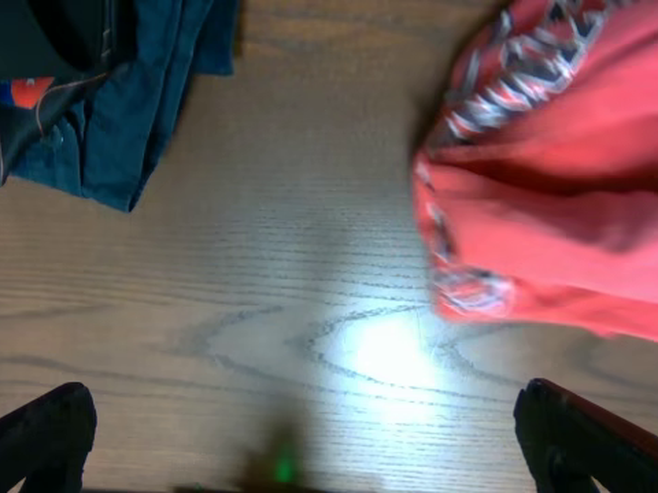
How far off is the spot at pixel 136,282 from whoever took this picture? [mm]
347

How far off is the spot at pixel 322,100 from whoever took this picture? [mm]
294

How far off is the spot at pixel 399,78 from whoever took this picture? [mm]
287

